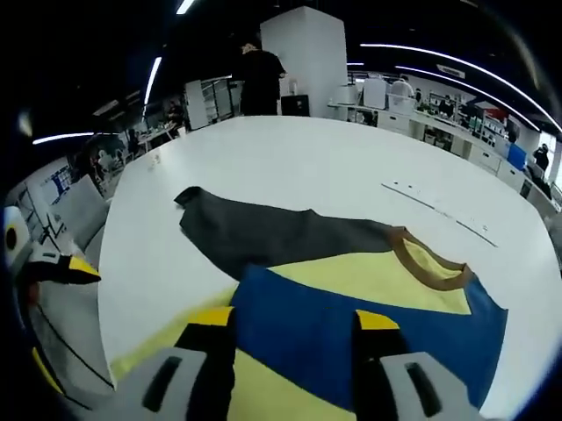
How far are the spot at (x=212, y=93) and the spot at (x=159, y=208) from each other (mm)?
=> 6328 mm or so.
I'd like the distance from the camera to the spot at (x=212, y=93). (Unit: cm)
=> 447.8 cm.
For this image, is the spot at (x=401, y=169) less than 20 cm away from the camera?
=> no
